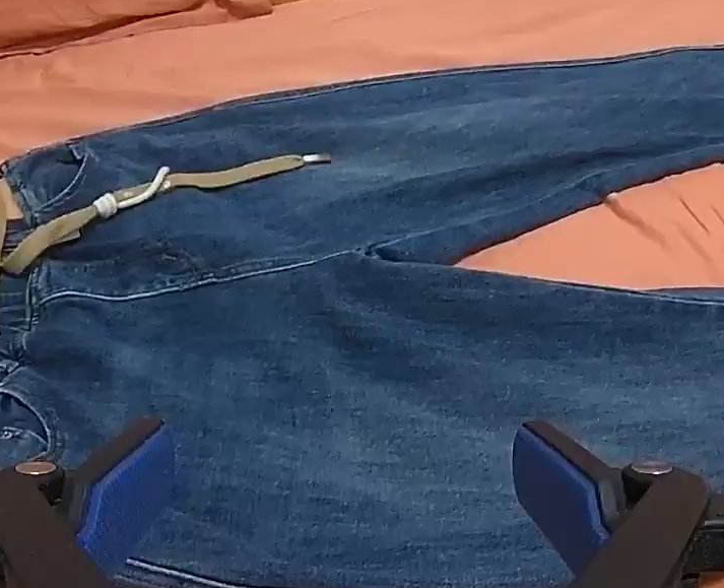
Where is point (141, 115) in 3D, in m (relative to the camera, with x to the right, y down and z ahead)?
(-0.211, -0.171, 0.690)

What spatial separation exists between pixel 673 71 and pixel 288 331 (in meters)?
0.492

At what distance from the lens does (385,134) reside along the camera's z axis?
638 mm

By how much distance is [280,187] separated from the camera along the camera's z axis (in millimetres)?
592

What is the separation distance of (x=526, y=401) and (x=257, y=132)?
35.0 centimetres

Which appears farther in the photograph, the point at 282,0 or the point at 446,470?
the point at 282,0

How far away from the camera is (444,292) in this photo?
1.599 ft

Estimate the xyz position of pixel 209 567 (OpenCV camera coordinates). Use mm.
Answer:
(-78, 141, 367)

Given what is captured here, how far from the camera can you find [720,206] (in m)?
0.555

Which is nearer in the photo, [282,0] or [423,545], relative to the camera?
[423,545]

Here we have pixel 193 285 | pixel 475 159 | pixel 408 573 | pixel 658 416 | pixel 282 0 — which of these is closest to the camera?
pixel 408 573

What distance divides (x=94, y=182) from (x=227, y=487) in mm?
310

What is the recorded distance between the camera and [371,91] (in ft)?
2.258

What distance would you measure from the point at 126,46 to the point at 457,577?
702 millimetres

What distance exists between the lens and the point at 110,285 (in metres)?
0.518

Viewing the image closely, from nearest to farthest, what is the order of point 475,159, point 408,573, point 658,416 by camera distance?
point 408,573 → point 658,416 → point 475,159

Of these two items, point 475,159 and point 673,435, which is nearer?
point 673,435

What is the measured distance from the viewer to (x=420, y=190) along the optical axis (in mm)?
574

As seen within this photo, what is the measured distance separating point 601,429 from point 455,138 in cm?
30.2

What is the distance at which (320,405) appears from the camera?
1.460 feet

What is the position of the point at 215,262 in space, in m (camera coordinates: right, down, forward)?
(-0.103, -0.022, 0.526)

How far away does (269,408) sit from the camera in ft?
1.470
